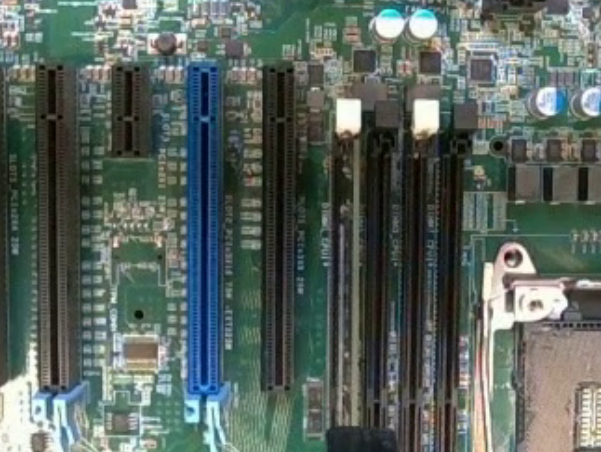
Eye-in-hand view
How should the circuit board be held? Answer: Gently, by its edges
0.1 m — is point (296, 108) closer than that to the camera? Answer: No.
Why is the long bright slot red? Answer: It's blue, not red
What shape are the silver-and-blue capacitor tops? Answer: Round
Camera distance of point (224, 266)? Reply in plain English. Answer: Close to 0.209 m.
